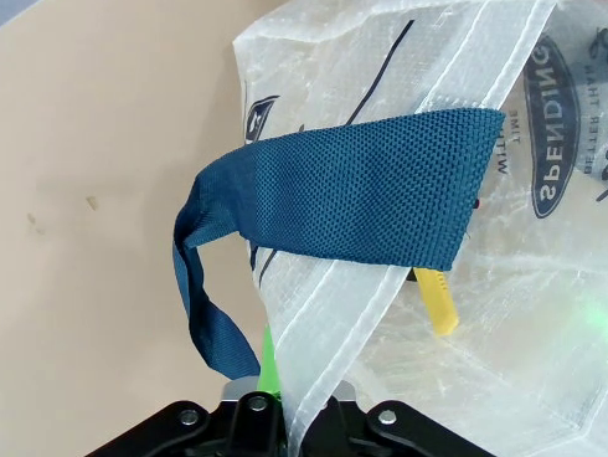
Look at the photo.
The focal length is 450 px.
Quick one: depth of the spot at (164, 357), in centimetres? Leave out the unit. -> 38.3
Range to the spot at (310, 253), in centimetres? Leave out the unit. -> 11.7
What's the distance from my viewpoint to the spot at (135, 337), in centimetres? Leave out the unit. -> 37.5
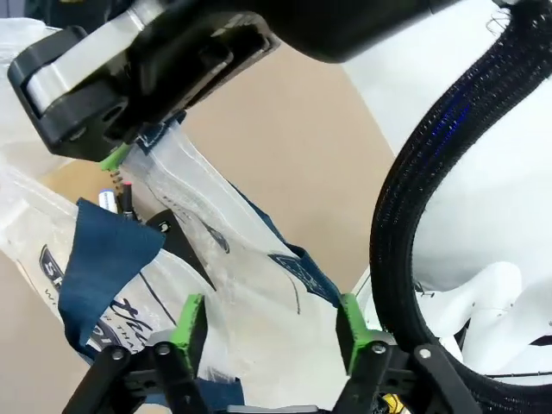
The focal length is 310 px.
Quick one: depth of the spot at (291, 120), in centimetres? Leave out the unit. -> 54.8
Range to the spot at (303, 93), in centimetres? Leave out the unit. -> 57.4
What's the distance from my viewpoint to the spot at (317, 188), in centimetres? Leave out the unit. -> 56.1
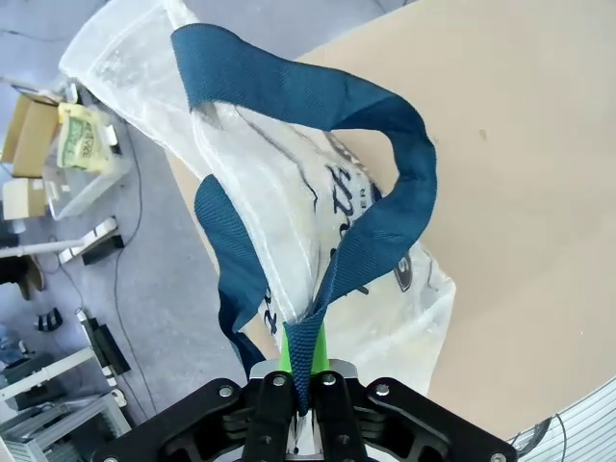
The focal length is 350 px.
Quick one: depth of the spot at (577, 107), in centimetres? Leave out the unit. -> 32.7
Range to the spot at (47, 138), in centimetres? Leave out the unit. -> 142.7
What's the distance from my viewpoint to the spot at (88, 299), in centimetres? Leave out the unit. -> 157.6
